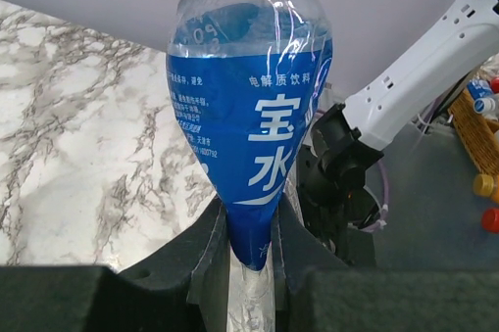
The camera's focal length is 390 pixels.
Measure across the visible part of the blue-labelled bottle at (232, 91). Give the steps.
Actual span ≈ 4.5 cm
Endpoints: (171, 91), (321, 91)
Span in the image = 321 − 171 = 150 px
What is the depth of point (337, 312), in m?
0.032
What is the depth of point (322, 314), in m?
0.032
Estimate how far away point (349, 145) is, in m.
0.452
